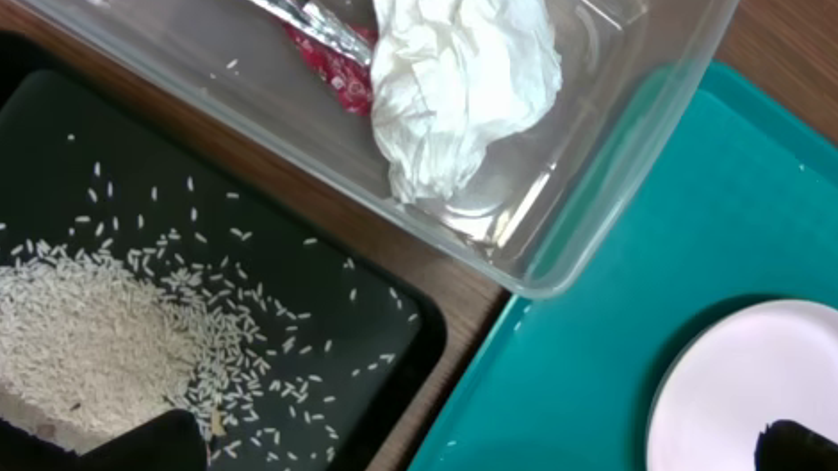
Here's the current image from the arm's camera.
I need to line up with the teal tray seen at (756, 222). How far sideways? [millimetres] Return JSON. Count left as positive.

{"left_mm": -182}

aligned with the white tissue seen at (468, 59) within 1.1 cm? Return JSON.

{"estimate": false}

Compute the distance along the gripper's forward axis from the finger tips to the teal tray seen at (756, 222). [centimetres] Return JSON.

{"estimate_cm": 28}

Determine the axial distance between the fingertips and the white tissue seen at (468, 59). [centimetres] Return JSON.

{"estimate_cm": 23}

